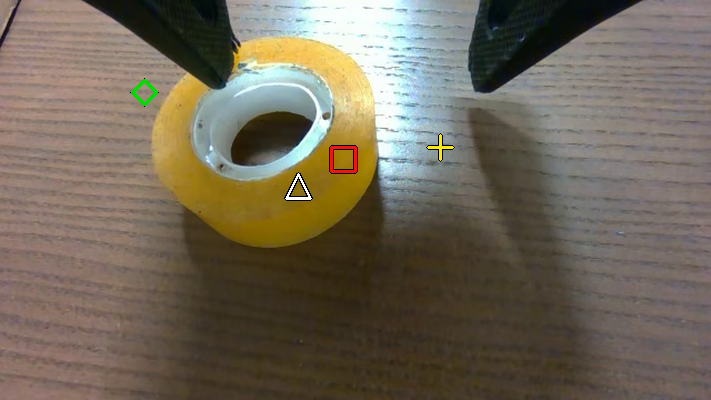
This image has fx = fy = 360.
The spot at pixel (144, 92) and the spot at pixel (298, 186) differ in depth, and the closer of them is the spot at pixel (298, 186).
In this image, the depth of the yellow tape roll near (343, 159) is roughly 8.3 centimetres.
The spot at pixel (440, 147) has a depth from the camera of 10.2 centimetres.
